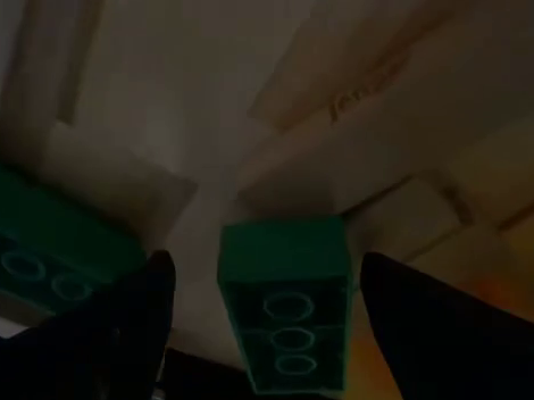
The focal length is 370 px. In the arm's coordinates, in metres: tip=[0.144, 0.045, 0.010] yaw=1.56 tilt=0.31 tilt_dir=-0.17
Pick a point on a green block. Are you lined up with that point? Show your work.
Green block: pixel (286, 274)
Where the gripper would land: (273, 271)
Error right in the image ≈ 0.003 m
Error up in the image ≈ 0.013 m
Image right, in the arm's axes = (cos(yaw), sin(yaw)) = (cos(1.56), sin(1.56)) = (0.011, 1.000)
Image up, in the arm's axes = (-sin(yaw), cos(yaw)) = (-1.000, 0.011)
Move = error right × image right + error up × image up = 0.003 × (0.011, 1.000) + 0.013 × (-1.000, 0.011) = (-0.013, 0.003) m
Target = tip + move = (0.144, 0.045) + (-0.013, 0.003) = (0.131, 0.048) m
Length of the move = √((-0.013)² + 0.003²) = 0.013 m
Lined up (within 0.02 m)? 0.013 < 0.02, so yes
